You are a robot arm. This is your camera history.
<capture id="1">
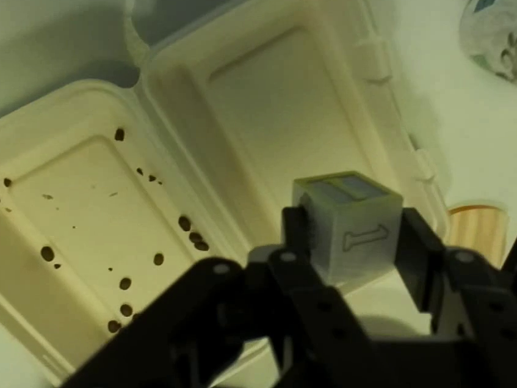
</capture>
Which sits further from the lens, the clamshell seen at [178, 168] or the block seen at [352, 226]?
The clamshell.

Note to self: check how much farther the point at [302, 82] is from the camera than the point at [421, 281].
About 17.0 centimetres.

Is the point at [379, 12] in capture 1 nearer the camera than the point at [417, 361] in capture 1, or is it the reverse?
The point at [417, 361] in capture 1.

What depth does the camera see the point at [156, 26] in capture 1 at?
About 28.9 centimetres.

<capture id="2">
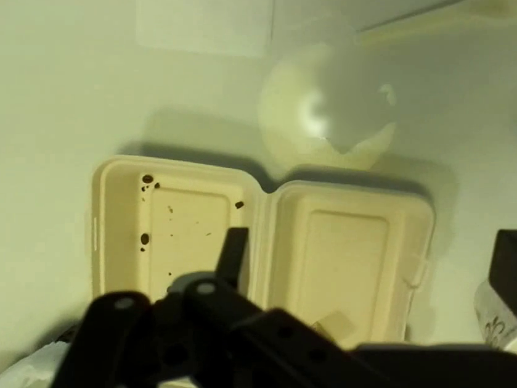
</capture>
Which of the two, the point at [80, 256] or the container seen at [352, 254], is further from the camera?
The point at [80, 256].

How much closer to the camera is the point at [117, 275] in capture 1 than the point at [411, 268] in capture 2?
5.9 centimetres.

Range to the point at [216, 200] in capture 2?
About 44.9 centimetres.

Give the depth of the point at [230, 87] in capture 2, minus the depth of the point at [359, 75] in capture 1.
11.2 centimetres.

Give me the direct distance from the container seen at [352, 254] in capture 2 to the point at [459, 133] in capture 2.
About 14.8 centimetres.

